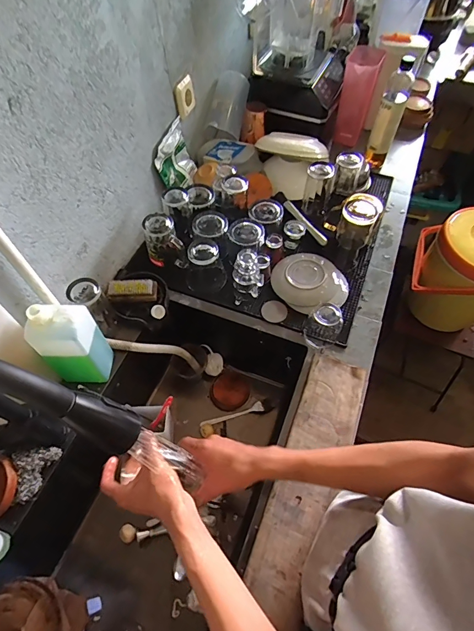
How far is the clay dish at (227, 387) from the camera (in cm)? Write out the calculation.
Endpoints: (243, 377), (215, 407)
True span ≈ 10.5 cm
Span in pixels = sqrt((243 - 215)^2 + (407 - 377)^2) = 41 px
Focal length ≈ 360 px
Distance from the camera = focal length * true span / span in pixels = 360 * 10.5 / 41 = 92.2 cm
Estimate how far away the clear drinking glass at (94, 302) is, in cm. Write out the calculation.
Endpoints: (71, 282), (117, 325)
True span ≈ 12.6 cm
Span in pixels = sqrt((117 - 71)^2 + (325 - 282)^2) = 63 px
Distance from the camera = focal length * true span / span in pixels = 360 * 12.6 / 63 = 72.0 cm
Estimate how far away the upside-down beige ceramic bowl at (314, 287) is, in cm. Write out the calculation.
Endpoints: (270, 284), (348, 284)
True span ≈ 17.8 cm
Span in pixels = 348 - 270 = 78 px
Distance from the camera = focal length * true span / span in pixels = 360 * 17.8 / 78 = 82.2 cm
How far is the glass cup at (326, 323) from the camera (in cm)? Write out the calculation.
Endpoints: (322, 304), (322, 348)
True span ≈ 9.2 cm
Span in pixels = 348 - 304 = 44 px
Distance from the camera = focal length * true span / span in pixels = 360 * 9.2 / 44 = 75.3 cm
